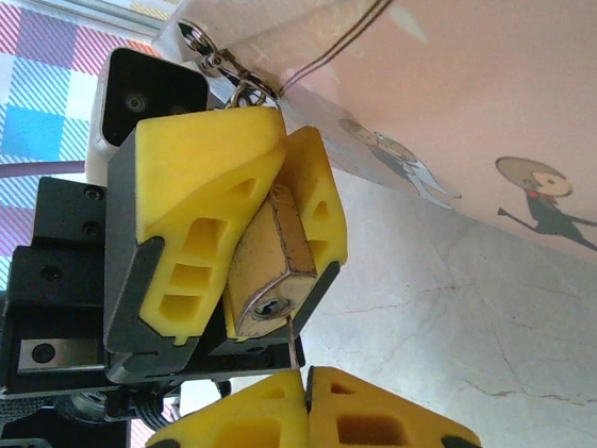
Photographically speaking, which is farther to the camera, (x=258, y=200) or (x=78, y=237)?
(x=78, y=237)

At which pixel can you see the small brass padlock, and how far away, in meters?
(269, 261), 0.092 meters

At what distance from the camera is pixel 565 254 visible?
0.530 ft

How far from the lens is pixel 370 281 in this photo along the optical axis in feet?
0.901

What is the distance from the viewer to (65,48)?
77.3 centimetres

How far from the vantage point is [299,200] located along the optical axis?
0.101 m

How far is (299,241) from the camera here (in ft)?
0.307

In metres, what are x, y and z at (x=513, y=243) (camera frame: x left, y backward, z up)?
(-0.095, -0.183, -0.008)

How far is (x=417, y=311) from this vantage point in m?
0.231

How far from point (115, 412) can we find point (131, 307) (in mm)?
89

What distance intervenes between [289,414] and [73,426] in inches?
7.70

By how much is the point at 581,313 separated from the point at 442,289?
2.79 inches

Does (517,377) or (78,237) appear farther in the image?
(517,377)

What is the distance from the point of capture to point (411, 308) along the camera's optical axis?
9.29 inches

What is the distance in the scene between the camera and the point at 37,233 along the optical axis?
129mm

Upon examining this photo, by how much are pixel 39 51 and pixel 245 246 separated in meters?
0.853

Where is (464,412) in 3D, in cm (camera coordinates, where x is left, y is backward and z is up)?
(-7.9, -19.4, -8.9)

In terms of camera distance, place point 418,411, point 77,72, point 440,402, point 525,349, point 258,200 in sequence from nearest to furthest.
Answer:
point 418,411 < point 258,200 < point 525,349 < point 440,402 < point 77,72

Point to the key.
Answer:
[291, 351]
